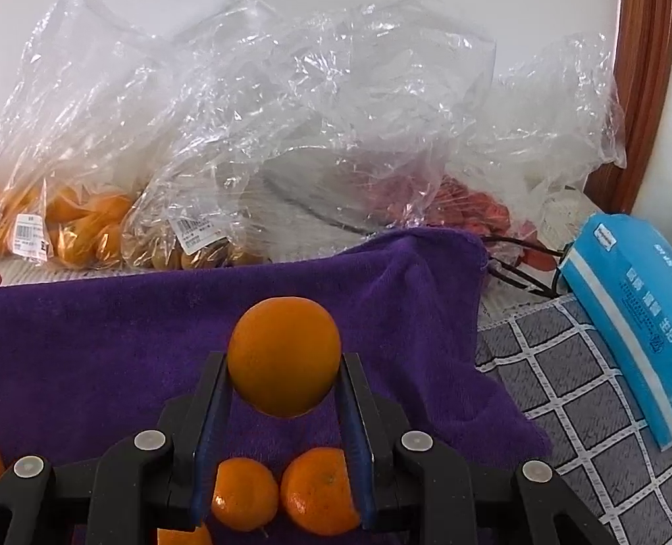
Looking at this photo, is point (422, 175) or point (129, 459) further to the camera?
point (422, 175)

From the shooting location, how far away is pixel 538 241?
31.8 cm

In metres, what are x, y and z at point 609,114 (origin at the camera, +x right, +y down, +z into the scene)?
(0.253, -0.137, 0.285)

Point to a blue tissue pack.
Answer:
(658, 321)

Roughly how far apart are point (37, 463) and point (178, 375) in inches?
6.26

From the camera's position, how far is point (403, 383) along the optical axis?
209 millimetres

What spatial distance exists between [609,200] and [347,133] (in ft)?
1.420

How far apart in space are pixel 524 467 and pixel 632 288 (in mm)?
201

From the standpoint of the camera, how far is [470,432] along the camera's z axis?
6.40 inches

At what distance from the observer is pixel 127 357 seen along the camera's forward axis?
0.719 feet

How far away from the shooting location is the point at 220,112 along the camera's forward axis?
24.3 cm

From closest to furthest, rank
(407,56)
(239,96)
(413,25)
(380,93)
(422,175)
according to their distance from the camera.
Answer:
(413,25) → (407,56) → (380,93) → (239,96) → (422,175)

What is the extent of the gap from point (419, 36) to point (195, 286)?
0.189 metres

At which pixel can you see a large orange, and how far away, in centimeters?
(284, 365), 10.2 centimeters

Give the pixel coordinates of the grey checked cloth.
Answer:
[625, 478]

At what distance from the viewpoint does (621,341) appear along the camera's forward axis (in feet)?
0.703

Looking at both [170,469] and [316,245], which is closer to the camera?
[170,469]

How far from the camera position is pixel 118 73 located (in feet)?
0.836

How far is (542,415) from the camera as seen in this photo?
0.204m

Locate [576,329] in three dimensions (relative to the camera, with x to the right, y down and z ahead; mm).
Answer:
(161, 38, 234)
